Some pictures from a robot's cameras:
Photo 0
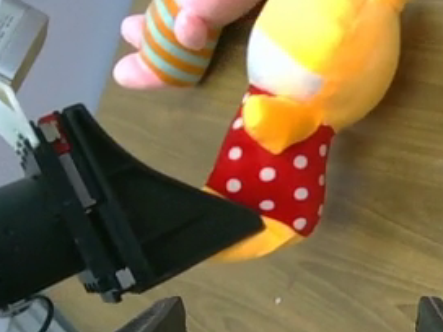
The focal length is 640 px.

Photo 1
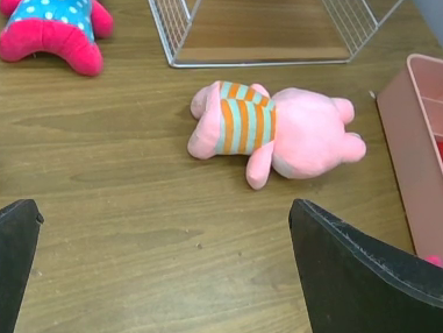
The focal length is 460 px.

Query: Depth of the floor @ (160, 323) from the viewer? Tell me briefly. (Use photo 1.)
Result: Close to 17.1 in.
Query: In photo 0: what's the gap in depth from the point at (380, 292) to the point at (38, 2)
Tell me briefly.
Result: 15.8 in behind.
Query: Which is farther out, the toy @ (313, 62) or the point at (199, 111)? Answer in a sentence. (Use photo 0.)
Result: The point at (199, 111) sits farther back.
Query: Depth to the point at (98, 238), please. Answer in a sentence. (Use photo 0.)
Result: The camera is 12.8 in from the point at (98, 238).
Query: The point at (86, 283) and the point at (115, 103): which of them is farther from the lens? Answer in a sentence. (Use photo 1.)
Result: I think the point at (115, 103).
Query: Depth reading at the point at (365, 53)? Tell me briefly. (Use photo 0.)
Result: Roughly 14.2 in.
